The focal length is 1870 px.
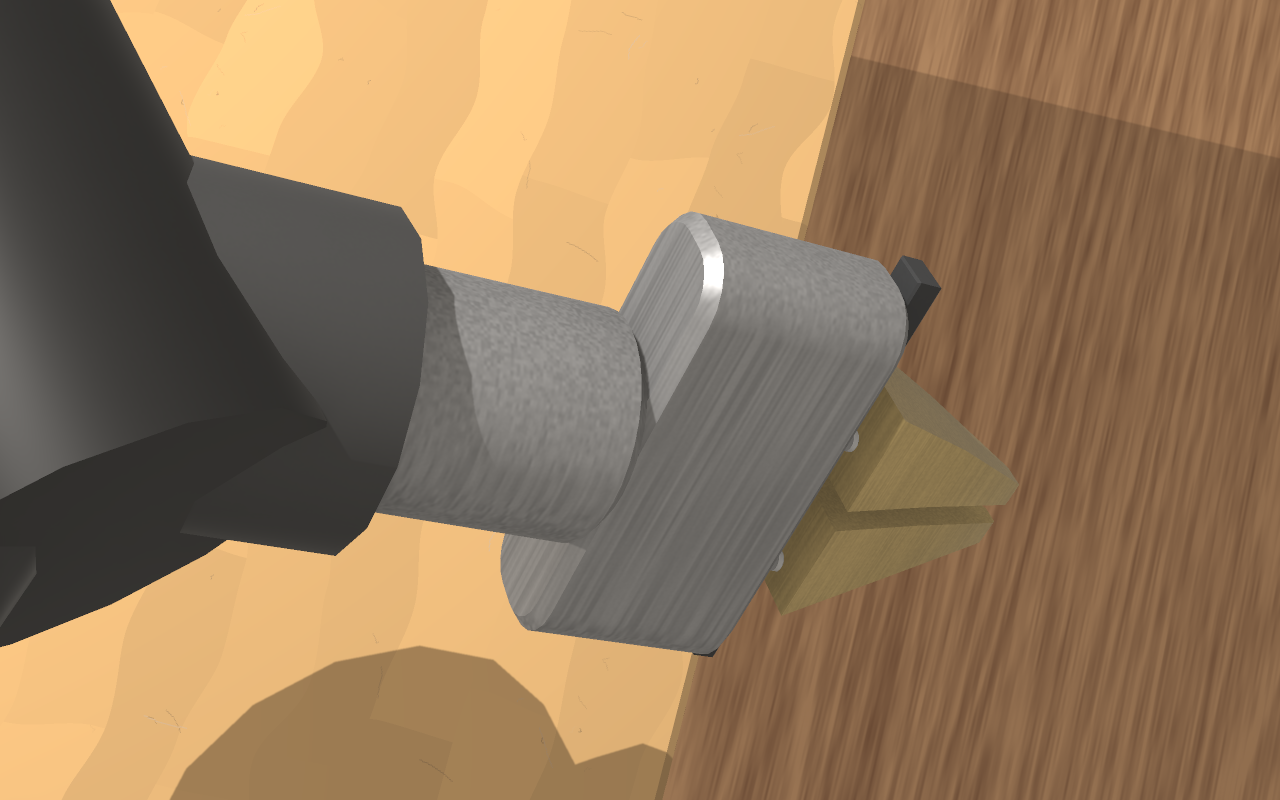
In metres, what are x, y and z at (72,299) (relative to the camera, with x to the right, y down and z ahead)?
(-0.086, -0.015, 0.284)

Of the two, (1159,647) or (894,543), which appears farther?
(1159,647)

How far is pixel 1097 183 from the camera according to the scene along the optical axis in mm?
1470

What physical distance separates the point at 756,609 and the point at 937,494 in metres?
0.995

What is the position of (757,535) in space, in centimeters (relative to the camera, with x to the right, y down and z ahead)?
(2.5, 2.8, 39.1)

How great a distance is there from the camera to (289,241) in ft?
1.058

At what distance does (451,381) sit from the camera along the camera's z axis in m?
0.340

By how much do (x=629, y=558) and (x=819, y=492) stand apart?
0.047m

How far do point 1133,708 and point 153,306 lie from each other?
46.98 inches

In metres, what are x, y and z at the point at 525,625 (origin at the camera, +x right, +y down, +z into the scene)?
(-0.024, 0.048, 0.396)

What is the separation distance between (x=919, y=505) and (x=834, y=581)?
0.082ft

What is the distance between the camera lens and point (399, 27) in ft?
1.810

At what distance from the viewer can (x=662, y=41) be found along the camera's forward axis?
0.550 metres

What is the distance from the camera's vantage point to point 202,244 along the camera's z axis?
308mm

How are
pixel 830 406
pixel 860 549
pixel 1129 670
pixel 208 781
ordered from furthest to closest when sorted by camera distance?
pixel 1129 670
pixel 208 781
pixel 860 549
pixel 830 406

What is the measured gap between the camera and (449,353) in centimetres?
34.0

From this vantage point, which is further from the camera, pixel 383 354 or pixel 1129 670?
pixel 1129 670

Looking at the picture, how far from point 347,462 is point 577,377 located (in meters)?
0.050

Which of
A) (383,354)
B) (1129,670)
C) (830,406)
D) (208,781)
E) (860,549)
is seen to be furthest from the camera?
(1129,670)

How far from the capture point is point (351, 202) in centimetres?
34.3

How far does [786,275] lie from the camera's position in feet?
1.179

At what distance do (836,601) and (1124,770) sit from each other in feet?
0.791

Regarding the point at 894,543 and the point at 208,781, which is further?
the point at 208,781
